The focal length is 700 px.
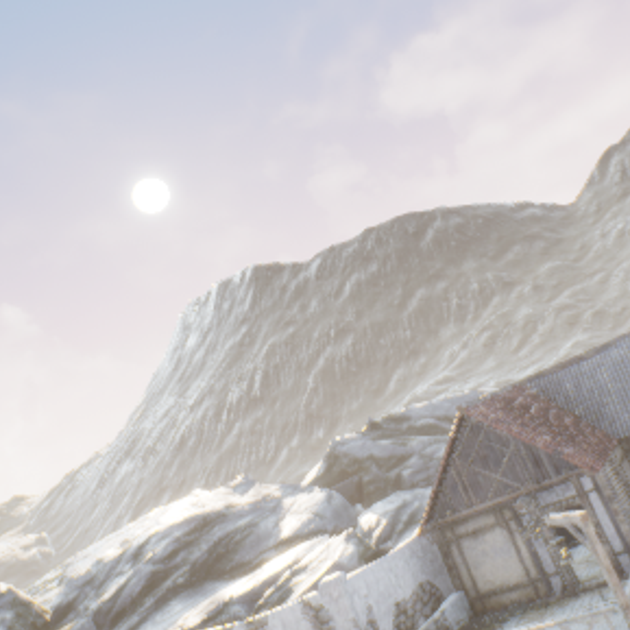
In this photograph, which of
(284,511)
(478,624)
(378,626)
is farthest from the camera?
(284,511)

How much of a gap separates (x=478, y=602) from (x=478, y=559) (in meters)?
1.27

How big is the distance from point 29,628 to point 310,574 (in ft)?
41.1

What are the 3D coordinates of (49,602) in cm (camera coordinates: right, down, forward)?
(-1217, 1259, 3559)

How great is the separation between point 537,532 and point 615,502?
8.60 ft

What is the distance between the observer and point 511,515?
77.5 ft

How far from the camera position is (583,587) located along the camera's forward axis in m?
22.6

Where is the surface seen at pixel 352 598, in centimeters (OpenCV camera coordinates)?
(104, 751, 2145)

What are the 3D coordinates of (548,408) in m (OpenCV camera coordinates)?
(8.73, 3.19, 27.29)

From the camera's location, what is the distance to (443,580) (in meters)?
24.7

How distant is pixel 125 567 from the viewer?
3529 cm

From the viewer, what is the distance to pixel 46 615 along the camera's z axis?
110ft

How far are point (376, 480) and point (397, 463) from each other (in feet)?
5.15

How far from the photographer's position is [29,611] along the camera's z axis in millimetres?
32367

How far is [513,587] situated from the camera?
2366cm

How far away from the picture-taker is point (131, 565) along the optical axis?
115 ft

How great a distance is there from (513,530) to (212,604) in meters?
12.3

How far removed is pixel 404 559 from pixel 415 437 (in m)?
20.5

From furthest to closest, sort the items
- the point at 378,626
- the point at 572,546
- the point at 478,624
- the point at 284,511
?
the point at 284,511 → the point at 572,546 → the point at 478,624 → the point at 378,626

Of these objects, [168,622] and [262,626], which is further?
[168,622]

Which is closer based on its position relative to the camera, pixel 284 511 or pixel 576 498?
pixel 576 498

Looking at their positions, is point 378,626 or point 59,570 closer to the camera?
point 378,626

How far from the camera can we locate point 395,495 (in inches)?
1506
